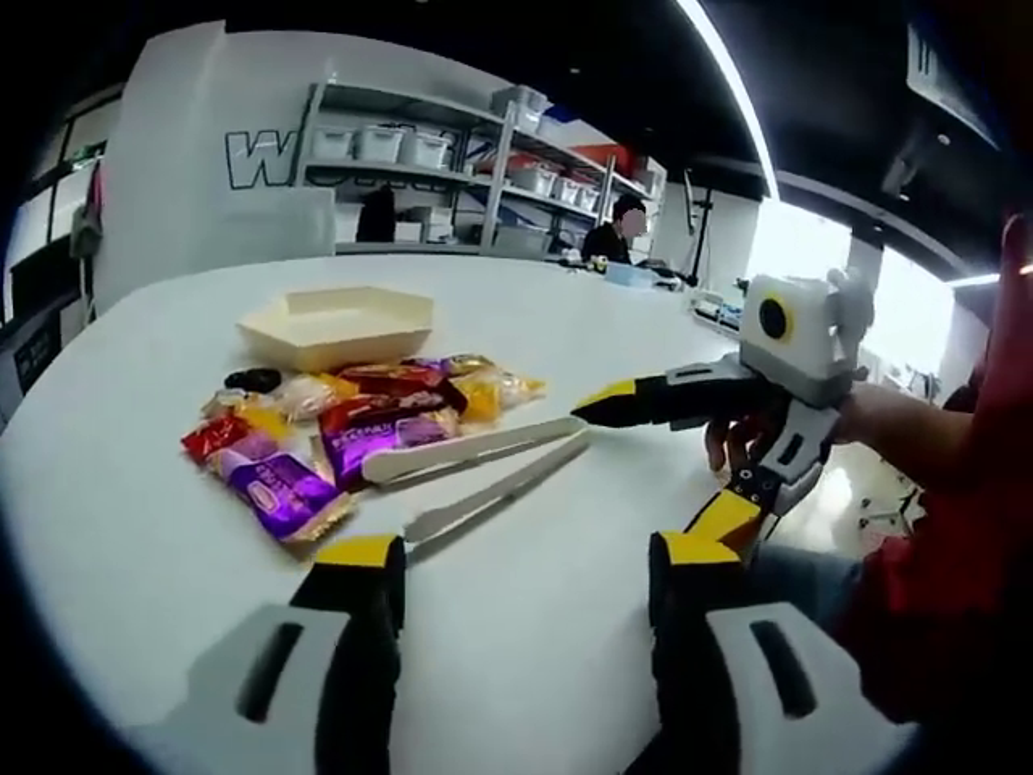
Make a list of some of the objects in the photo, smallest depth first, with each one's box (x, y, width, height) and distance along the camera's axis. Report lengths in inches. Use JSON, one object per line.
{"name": "purple candy packet", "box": [210, 433, 142, 109], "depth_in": 4.6}
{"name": "purple candy packet", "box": [320, 415, 134, 76], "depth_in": 6.0}
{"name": "red candy packet", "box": [337, 365, 129, 48], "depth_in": 9.0}
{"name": "beige hexagonal tray", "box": [237, 287, 197, 84], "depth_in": 12.4}
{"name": "white storage bin", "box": [313, 128, 42, 32], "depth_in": 55.6}
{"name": "metal storage shelf", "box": [303, 158, 188, 28], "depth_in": 60.1}
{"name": "white storage bin", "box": [357, 126, 48, 37], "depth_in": 61.1}
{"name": "white storage bin", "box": [399, 131, 53, 39], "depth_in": 68.5}
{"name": "white storage bin", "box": [491, 86, 58, 48], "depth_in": 82.5}
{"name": "white storage bin", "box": [494, 224, 56, 33], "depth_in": 92.0}
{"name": "white storage bin", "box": [510, 166, 47, 31], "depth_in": 102.1}
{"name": "white storage bin", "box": [552, 178, 29, 29], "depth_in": 109.7}
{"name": "white storage bin", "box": [576, 184, 24, 28], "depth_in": 120.6}

